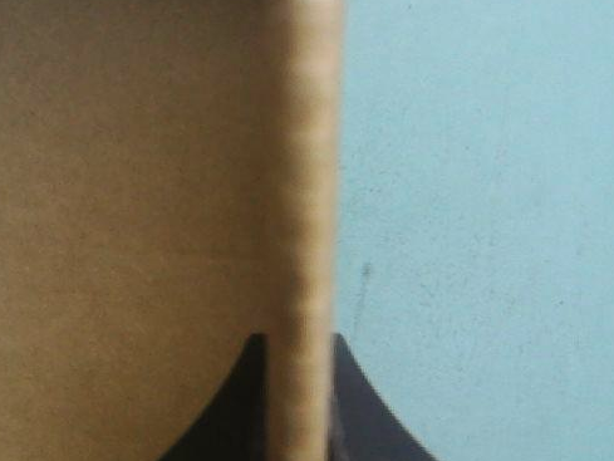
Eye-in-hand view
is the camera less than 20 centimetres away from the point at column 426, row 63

nope

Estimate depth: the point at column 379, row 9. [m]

~0.476 metres

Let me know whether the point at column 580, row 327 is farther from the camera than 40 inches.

nope

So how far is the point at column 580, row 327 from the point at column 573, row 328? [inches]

~0.2 inches

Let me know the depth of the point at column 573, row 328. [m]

~0.420 metres

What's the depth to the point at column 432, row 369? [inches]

~16.1 inches

